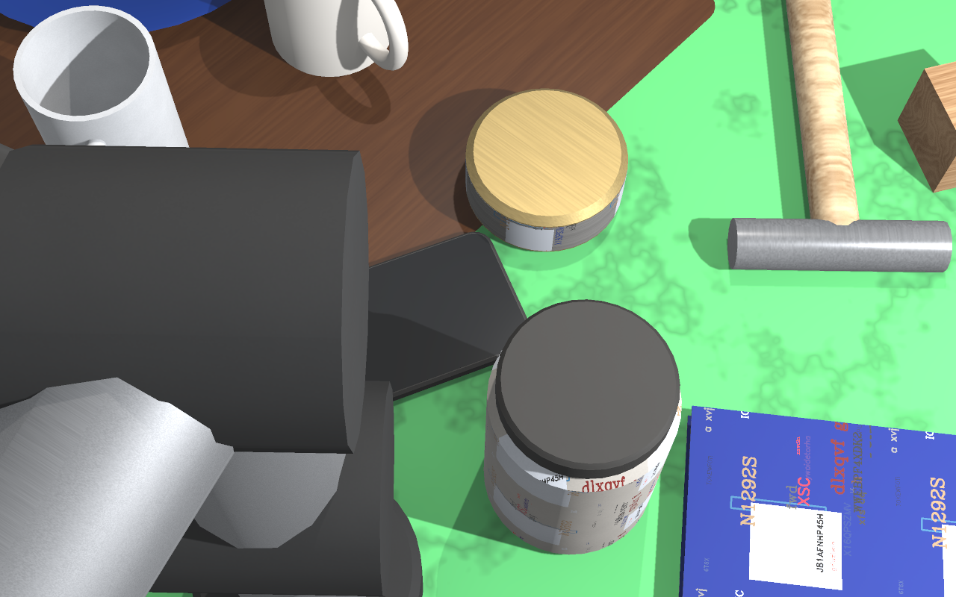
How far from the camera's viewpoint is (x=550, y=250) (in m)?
0.703

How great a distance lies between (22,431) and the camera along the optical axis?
313 mm

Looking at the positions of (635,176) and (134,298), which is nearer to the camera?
(134,298)

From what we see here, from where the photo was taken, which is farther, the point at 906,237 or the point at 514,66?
the point at 514,66

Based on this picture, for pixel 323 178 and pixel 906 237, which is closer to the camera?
pixel 323 178

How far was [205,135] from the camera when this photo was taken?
739mm

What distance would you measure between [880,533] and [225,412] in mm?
406

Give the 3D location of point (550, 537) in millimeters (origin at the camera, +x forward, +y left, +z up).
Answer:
(611, -33, -109)

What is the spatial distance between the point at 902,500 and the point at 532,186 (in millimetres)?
237

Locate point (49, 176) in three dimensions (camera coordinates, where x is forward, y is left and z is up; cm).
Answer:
(32.2, 10.3, 2.9)

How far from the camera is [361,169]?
1.159 ft

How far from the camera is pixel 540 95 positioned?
0.711 meters

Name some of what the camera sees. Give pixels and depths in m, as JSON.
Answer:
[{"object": "jar", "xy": [579, 424], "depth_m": 0.537}]

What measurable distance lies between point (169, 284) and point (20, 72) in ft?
1.199

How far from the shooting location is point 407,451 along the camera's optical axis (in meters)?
0.660

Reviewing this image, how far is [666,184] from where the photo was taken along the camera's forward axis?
728 mm

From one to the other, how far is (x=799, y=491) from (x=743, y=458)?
0.030m

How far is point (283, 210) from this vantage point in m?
0.315
